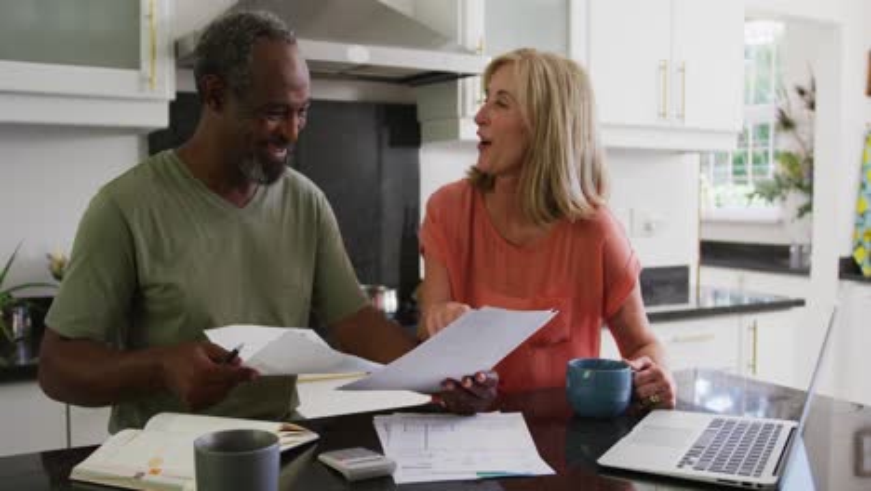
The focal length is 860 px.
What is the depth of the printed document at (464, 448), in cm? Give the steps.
Opposite edges: (373, 419), (554, 472)
Actual span ≈ 25.1 cm
Span in pixels = √((554 − 373)² + (472 − 419)²) = 189 px
Distance from the camera = focal length × actual span / span in pixels = 860 × 25.1 / 189 = 114.2 cm
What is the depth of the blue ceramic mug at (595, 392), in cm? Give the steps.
Opposite edges: (566, 388), (633, 388)
Actual span ≈ 10.0 cm
Span in pixels = 633 − 566 = 67 px
Distance from the camera = focal length × actual span / span in pixels = 860 × 10.0 / 67 = 128.4 cm
